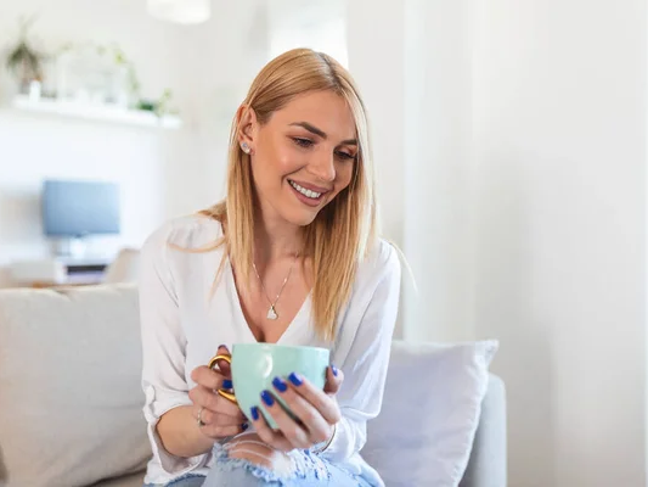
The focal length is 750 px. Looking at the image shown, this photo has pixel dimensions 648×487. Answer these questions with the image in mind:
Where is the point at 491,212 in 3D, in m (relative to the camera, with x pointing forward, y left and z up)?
(2.07, -0.46, 0.09)

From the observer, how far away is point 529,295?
6.46 feet

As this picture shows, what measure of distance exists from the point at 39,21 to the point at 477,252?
145 inches

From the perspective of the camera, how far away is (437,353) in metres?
1.57

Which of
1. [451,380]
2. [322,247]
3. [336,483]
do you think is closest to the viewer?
[336,483]

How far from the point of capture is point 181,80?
5.43 metres

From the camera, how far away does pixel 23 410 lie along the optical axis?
1.45 m

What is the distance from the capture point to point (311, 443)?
90cm

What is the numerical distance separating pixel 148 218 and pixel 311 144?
429 centimetres

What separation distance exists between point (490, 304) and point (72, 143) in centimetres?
355

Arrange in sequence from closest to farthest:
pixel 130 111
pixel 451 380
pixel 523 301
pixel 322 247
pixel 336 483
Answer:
pixel 336 483, pixel 322 247, pixel 451 380, pixel 523 301, pixel 130 111

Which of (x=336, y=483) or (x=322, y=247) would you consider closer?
(x=336, y=483)

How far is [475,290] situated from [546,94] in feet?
1.87

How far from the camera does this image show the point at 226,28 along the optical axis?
5.12 m

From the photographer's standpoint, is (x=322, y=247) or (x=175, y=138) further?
(x=175, y=138)

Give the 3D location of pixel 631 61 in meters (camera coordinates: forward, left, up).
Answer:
(1.73, -0.71, 0.42)

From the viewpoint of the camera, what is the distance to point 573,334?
186cm

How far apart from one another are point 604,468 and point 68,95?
13.1 feet

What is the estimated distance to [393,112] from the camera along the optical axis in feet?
7.28

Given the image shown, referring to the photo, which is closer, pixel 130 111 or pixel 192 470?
pixel 192 470

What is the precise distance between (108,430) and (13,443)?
19 centimetres

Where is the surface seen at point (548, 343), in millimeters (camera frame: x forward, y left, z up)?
(1917, -576, -257)

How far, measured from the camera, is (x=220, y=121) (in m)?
5.25
